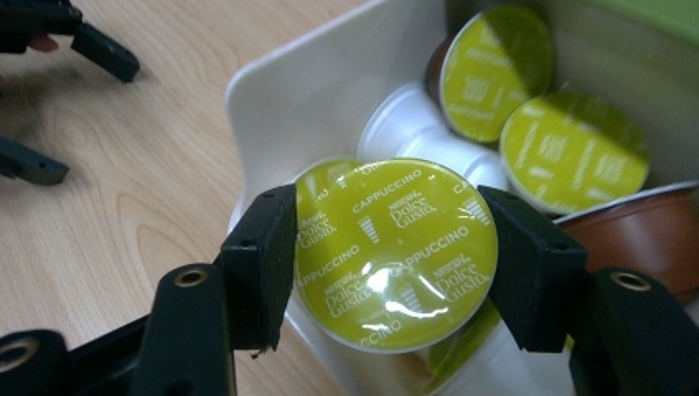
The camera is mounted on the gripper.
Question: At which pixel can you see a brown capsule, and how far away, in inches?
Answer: (633, 226), 4.2 in

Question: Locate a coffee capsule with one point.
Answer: (396, 251)

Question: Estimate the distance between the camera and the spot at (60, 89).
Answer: 10.3 in

